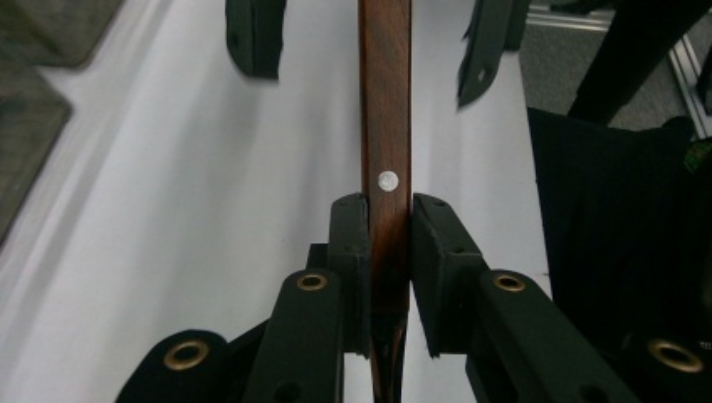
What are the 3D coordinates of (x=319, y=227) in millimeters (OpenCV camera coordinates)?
(-18, 13, 184)

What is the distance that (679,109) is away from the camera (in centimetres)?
88.9

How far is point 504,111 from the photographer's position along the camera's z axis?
8.39 inches

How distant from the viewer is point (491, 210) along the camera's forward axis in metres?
0.188

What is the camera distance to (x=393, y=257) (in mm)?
92

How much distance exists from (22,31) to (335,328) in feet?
0.787

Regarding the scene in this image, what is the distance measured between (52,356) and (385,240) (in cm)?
16.5

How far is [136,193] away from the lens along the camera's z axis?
0.623 feet

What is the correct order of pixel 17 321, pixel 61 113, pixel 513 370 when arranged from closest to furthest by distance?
1. pixel 513 370
2. pixel 17 321
3. pixel 61 113

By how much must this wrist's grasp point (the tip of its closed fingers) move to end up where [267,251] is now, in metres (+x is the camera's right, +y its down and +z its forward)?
(-0.053, 0.017, 0.065)

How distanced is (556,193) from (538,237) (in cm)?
12.3

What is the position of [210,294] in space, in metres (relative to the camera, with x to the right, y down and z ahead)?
(-0.068, 0.043, 0.170)

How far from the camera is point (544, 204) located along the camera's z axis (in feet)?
0.931

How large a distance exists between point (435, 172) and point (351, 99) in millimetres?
66

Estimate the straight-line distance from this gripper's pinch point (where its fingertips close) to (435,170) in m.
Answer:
0.093

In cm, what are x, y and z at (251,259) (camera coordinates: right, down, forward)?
(-5.1, 2.8, 17.7)

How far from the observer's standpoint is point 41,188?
0.190m

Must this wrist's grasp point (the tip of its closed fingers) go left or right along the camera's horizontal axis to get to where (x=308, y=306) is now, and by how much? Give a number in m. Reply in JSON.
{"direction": "left", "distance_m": 0.018}

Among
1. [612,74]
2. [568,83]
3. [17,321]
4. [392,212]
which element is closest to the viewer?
[392,212]

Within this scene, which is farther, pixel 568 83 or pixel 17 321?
pixel 568 83

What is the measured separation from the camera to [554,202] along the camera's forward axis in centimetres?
28.3

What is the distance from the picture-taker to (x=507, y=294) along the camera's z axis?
0.065m

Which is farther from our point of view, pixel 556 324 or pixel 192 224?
pixel 192 224

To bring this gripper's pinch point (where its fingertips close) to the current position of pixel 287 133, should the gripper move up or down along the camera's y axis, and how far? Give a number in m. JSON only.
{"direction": "up", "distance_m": 0.046}

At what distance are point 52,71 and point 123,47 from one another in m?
0.042

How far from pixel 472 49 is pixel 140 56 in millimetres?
219
